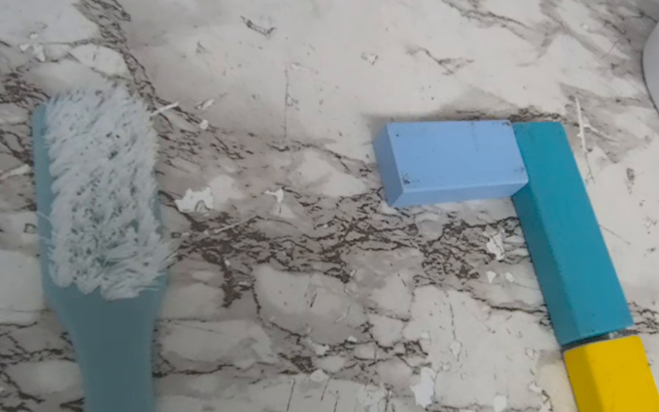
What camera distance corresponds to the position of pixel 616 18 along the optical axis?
0.316m

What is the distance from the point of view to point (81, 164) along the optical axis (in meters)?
0.182

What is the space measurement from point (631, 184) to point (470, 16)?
0.369 feet

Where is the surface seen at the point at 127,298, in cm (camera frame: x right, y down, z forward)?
(-5.9, 2.6, 17.2)

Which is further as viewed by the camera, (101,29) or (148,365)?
(101,29)

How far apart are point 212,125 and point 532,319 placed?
146 mm

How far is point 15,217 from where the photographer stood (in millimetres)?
184

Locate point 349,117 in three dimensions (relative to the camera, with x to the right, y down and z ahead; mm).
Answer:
(10, -34, 235)

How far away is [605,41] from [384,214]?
0.589ft

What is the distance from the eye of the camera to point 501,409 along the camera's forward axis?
20.3 centimetres

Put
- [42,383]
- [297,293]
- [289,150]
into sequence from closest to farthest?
[42,383] < [297,293] < [289,150]

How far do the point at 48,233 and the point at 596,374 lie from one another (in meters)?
0.194

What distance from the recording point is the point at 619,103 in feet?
0.947

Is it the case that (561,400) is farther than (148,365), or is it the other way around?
(561,400)

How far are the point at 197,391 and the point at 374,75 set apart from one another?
0.142 meters

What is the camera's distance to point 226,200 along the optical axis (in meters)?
0.206

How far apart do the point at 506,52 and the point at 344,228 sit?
132 millimetres

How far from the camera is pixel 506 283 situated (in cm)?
22.5

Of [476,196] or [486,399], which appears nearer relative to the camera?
[486,399]

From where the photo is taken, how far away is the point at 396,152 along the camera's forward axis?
217 millimetres

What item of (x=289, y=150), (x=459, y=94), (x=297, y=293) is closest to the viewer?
(x=297, y=293)

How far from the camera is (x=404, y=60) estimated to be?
0.256m

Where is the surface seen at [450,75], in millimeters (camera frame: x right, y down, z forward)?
(58, -56, 261)
